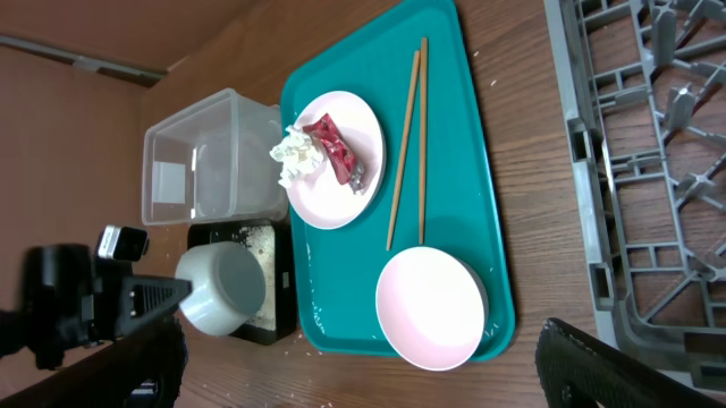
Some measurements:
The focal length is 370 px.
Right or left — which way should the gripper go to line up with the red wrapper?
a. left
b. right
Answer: a. left
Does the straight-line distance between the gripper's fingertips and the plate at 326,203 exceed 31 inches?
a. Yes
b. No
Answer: b. No
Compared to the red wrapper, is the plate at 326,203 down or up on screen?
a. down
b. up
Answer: a. down
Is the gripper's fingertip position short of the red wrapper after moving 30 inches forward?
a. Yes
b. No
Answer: b. No
